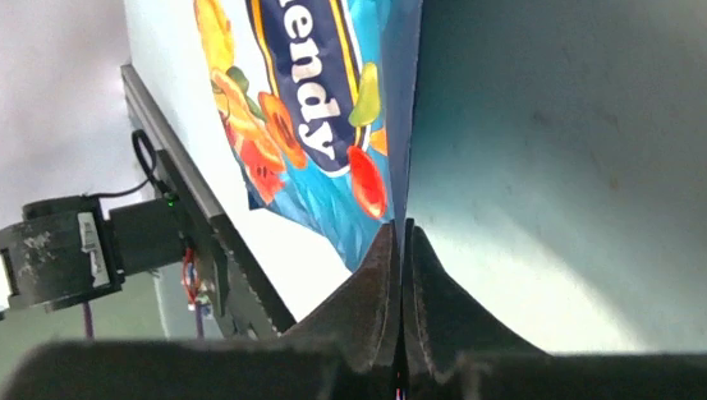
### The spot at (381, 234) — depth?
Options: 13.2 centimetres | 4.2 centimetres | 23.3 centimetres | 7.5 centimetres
13.2 centimetres

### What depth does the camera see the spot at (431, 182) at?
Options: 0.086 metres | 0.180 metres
0.180 metres

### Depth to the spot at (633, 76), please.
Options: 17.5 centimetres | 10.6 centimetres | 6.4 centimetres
10.6 centimetres

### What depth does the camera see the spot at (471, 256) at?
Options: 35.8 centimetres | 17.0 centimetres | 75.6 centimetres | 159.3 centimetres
17.0 centimetres

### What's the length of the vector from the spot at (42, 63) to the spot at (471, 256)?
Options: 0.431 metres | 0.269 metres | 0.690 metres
0.690 metres

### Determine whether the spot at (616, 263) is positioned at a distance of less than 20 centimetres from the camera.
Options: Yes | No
Yes

